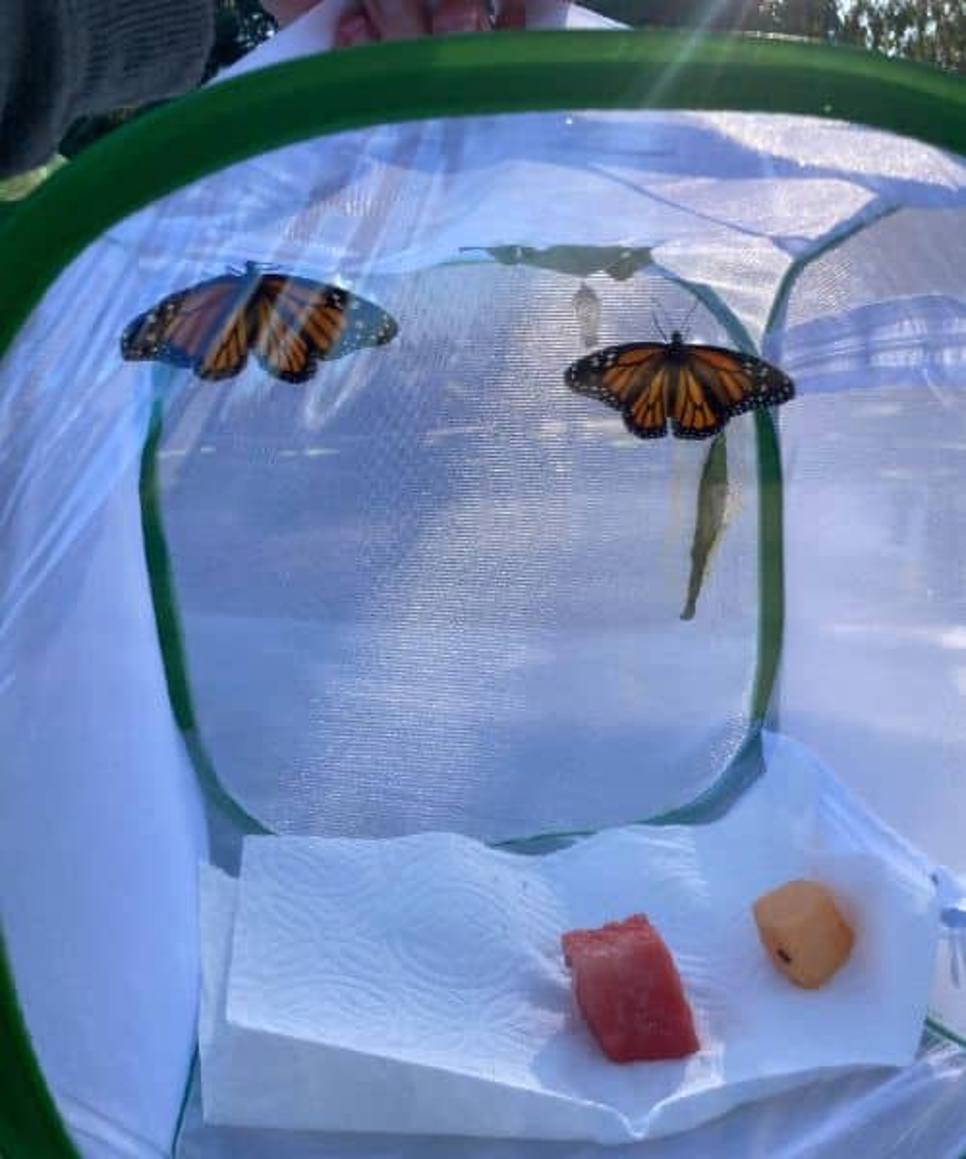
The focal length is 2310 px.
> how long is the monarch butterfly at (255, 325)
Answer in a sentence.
A ruler laid along the monarch butterfly at (255, 325) would read about 0.085m.
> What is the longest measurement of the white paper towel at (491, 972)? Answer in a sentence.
Taking its longest dimension, the white paper towel at (491, 972) measures about 0.258m.
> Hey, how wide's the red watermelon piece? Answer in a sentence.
The real-world width of the red watermelon piece is close to 0.036m.
